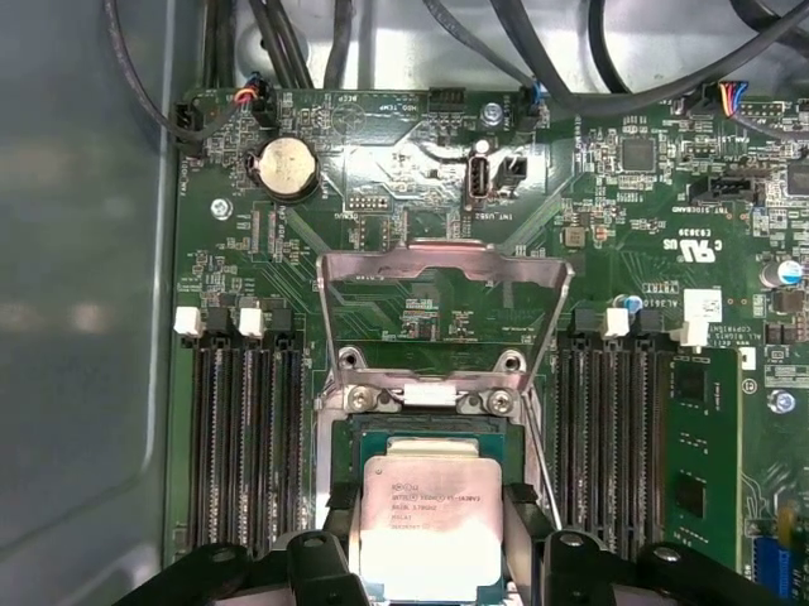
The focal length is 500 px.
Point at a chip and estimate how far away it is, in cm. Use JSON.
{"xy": [638, 158], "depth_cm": 17.5}
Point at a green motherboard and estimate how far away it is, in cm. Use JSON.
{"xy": [673, 208], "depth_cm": 17.4}
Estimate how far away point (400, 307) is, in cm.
17.4
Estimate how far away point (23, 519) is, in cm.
11.2
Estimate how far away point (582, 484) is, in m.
0.17
